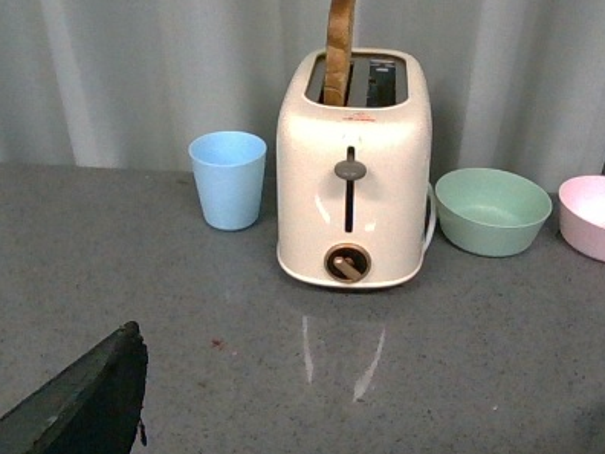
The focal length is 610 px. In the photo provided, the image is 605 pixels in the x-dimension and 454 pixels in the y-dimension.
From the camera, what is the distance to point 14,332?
20.39 inches

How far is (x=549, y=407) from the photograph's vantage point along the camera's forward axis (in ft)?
1.462

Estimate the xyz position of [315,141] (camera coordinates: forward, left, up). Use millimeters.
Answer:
(474, -11, 67)

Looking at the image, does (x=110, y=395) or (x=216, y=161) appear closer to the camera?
(x=110, y=395)

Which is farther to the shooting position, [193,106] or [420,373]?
[193,106]

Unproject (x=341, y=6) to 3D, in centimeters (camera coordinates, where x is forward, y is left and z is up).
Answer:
(49.8, -3.3, 18.1)

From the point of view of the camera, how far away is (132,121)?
749 mm

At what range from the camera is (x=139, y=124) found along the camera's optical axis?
753mm

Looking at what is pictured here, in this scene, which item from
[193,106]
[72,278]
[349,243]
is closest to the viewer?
[349,243]

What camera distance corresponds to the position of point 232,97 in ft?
2.270

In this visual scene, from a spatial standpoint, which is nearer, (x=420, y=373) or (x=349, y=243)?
(x=420, y=373)

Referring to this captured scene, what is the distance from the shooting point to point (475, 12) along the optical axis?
2.040ft

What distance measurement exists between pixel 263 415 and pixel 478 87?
426mm

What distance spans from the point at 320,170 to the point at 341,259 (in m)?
0.083

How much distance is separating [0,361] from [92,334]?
2.71 inches

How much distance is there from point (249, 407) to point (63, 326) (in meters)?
0.184

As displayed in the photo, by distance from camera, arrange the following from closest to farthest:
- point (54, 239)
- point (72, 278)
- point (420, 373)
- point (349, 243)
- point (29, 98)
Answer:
point (420, 373)
point (349, 243)
point (72, 278)
point (54, 239)
point (29, 98)

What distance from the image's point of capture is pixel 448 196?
2.214 ft

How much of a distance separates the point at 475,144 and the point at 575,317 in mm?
251

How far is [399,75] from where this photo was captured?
0.585 metres

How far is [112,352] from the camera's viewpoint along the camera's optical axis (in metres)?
0.091

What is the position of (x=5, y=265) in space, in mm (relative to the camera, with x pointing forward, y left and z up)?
(597, 282, -36)

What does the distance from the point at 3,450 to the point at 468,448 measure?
1.298ft
